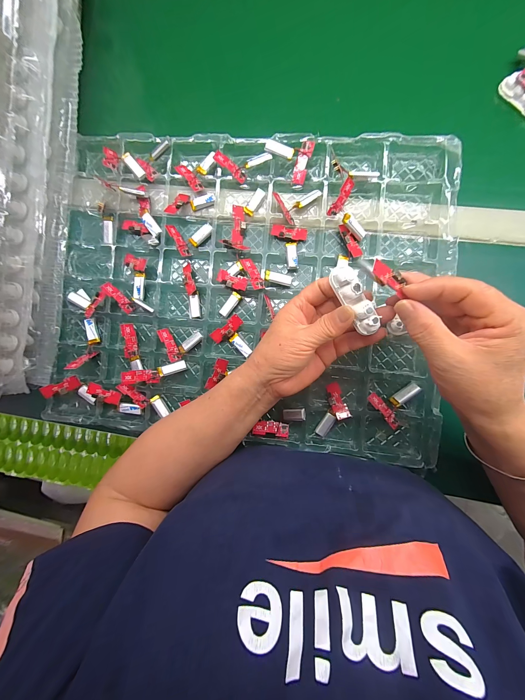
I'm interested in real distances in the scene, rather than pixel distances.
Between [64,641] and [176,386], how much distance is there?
0.714ft

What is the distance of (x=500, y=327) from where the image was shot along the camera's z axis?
0.562 ft

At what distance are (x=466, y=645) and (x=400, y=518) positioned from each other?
70 mm

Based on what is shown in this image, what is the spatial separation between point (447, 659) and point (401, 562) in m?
0.047

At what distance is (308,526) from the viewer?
0.690ft

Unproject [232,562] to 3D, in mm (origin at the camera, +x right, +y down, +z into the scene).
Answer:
(-21, 153, 185)

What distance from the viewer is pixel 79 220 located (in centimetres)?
34.7

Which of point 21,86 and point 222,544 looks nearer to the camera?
point 222,544

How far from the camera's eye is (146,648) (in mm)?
151

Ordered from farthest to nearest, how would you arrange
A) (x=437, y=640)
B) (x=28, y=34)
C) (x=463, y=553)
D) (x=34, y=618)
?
1. (x=28, y=34)
2. (x=463, y=553)
3. (x=34, y=618)
4. (x=437, y=640)

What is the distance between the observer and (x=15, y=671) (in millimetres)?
153

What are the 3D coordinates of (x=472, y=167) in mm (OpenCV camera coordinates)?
(520, -451, 637)

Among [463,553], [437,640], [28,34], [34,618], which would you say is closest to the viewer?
[437,640]

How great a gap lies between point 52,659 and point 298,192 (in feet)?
1.455

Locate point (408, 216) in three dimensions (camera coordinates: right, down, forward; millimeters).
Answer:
(173, -158, 306)

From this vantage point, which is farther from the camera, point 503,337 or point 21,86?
point 21,86

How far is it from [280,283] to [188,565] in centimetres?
28.3

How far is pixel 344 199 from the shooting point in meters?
0.306

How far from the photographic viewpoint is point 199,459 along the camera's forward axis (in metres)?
0.265

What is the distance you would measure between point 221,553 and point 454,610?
0.161 m

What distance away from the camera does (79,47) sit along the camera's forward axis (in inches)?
13.22

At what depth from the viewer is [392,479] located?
247 mm

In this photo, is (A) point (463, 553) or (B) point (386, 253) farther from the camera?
(B) point (386, 253)
